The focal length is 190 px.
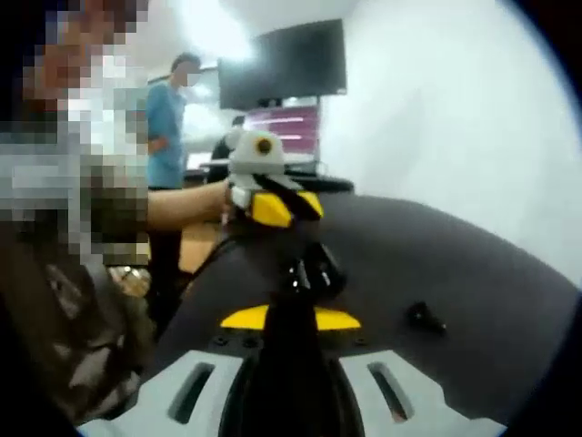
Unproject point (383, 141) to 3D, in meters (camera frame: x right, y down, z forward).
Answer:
(0.515, -0.437, 0.934)

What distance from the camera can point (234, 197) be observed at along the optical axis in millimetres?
226

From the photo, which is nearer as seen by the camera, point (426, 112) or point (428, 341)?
point (428, 341)

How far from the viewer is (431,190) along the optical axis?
0.638m

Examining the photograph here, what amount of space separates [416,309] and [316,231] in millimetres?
196

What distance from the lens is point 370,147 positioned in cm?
107.0

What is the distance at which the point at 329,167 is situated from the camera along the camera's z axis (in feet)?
5.690

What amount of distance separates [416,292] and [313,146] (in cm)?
65.5

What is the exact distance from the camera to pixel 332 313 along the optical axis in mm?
95

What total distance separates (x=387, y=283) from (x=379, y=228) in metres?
0.190

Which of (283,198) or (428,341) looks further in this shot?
(283,198)

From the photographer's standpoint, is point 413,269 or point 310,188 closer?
point 413,269

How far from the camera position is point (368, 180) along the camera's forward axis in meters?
1.146

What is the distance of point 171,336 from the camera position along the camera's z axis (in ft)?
0.296

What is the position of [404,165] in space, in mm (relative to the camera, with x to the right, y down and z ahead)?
(547, -263, 797)

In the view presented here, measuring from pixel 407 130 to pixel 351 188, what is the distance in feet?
2.156

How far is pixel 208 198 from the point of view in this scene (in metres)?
0.312

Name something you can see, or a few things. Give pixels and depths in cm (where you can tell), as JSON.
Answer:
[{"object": "blue shirt", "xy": [166, 119]}, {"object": "wall screen", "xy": [284, 63], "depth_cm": 59.0}]
